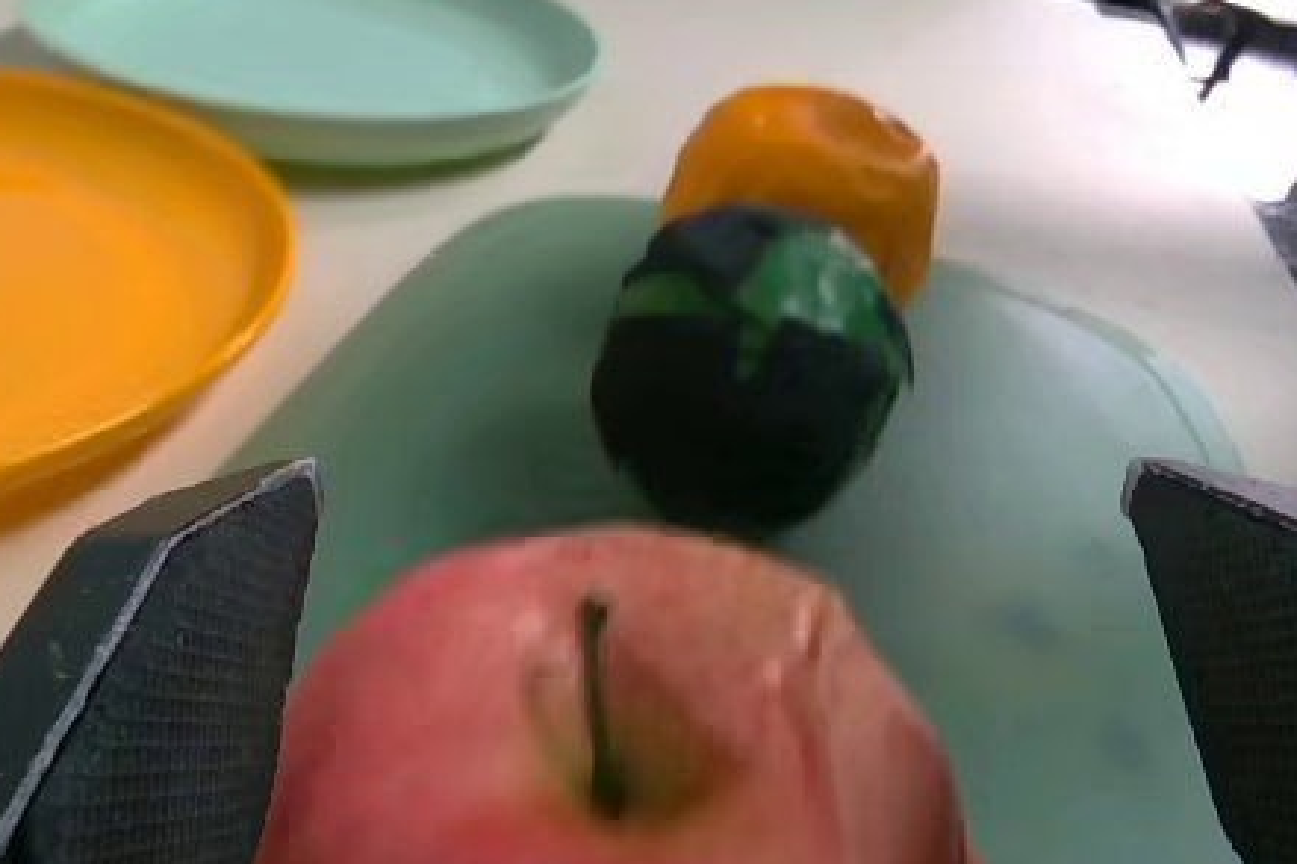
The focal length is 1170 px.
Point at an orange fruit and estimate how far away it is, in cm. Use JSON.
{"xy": [817, 151], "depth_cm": 26.0}
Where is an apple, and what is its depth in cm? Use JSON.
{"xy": [614, 838], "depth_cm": 9.2}
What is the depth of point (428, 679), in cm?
10.1
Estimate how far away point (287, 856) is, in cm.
9.1
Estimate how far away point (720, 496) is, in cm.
20.1
